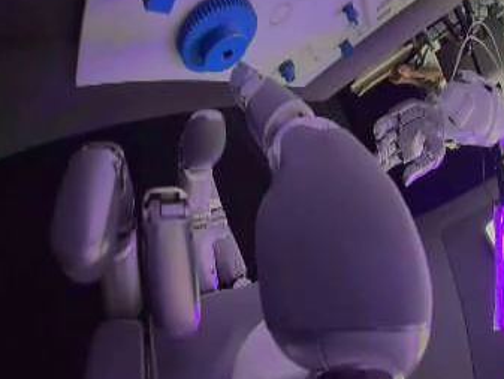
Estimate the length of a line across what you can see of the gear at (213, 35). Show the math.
True size ≈ 5.7 cm
Endpoints: (185, 65), (248, 1)
Size in pixels = √((248 - 185)² + (65 - 1)²) = 90 px
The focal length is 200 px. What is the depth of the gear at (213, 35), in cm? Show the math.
Depth = focal length · true size / size in pixels = 200 · 5.7 / 90 = 12.7 cm
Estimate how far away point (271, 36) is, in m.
0.188
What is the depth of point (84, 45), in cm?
8.8
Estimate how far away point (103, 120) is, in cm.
16.6
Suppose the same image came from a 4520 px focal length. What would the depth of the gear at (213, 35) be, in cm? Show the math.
Depth = focal length · true size / size in pixels = 4520 · 5.7 / 90 = 286.3 cm
